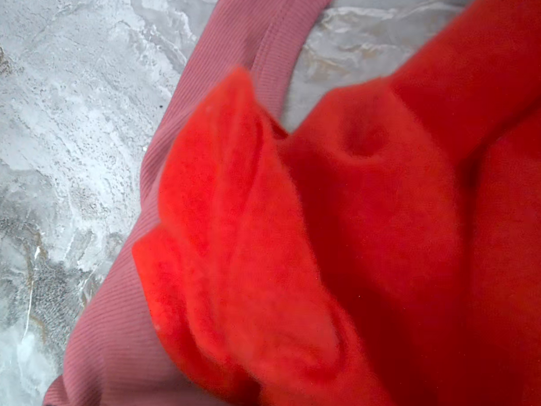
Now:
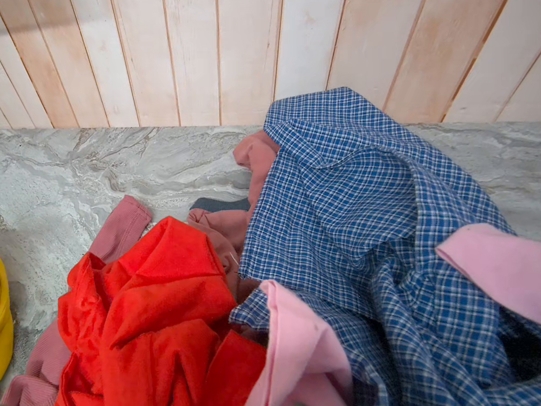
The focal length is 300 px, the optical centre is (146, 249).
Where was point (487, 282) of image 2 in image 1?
out of view
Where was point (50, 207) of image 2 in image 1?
[83, 13]
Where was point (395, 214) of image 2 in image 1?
out of view
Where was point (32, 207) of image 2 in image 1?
[49, 20]
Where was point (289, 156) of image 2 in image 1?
out of view
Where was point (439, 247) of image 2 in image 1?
out of view
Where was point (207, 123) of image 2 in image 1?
out of view
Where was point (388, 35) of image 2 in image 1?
out of view
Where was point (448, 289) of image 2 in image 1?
out of view
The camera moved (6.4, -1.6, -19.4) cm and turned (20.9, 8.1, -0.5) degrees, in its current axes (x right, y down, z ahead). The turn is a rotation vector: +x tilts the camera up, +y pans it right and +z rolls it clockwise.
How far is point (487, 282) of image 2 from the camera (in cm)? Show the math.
Match in image 1: out of view, so can't triangulate
Depth by eye ≈ 17.1 cm
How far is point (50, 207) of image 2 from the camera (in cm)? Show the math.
Match in image 1: (83, 13)
Lens distortion: small, but non-square pixels can throw off triangulation
Depth by eye ≈ 45.6 cm
